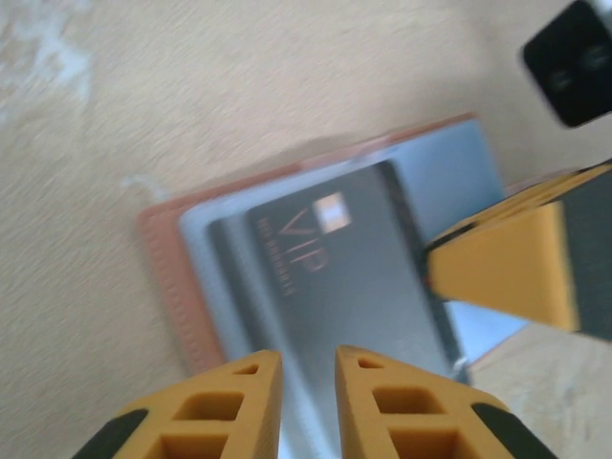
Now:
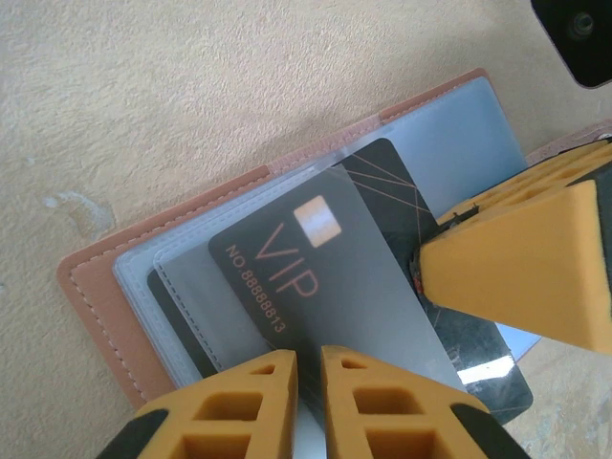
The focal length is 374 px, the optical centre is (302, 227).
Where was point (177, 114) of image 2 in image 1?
[220, 121]
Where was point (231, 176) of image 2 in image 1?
[259, 171]
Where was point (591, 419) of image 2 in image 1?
[556, 402]
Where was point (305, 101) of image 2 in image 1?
[318, 116]
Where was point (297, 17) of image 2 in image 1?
[314, 50]
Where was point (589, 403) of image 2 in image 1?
[555, 387]
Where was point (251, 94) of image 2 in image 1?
[277, 108]
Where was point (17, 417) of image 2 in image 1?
[92, 348]
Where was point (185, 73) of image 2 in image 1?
[227, 90]
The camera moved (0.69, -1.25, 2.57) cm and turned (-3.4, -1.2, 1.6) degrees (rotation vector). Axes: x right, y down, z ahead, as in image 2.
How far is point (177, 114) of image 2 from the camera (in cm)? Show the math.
Match in image 1: (220, 121)
Lens distortion: small
Corrected for the turn = (220, 121) rotated by (3.4, 1.2, -1.6) degrees = (223, 99)
Shift in x = 223 - 177 = 46 px
Pixels from centre = 223 - 302 = -79 px
Depth = (focal length * move right - pixels from centre * move ahead) / shift = (374 * 0.69 - (-79) * 2.57) / 46 = (258.06 - (-203.03)) / 46 = 461.09 / 46 = 10.0 cm
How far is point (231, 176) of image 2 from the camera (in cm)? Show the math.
Match in image 1: (259, 171)
Lens distortion: small
Corrected for the turn = (259, 171) rotated by (3.4, 1.2, -1.6) degrees = (265, 149)
Shift in x = 265 - 231 = 34 px
Pixels from centre = 265 - 302 = -37 px
Depth = (focal length * move right - pixels from centre * move ahead) / shift = (374 * 0.69 - (-37) * 2.57) / 34 = (258.06 - (-95.09)) / 34 = 353.15 / 34 = 10.4 cm
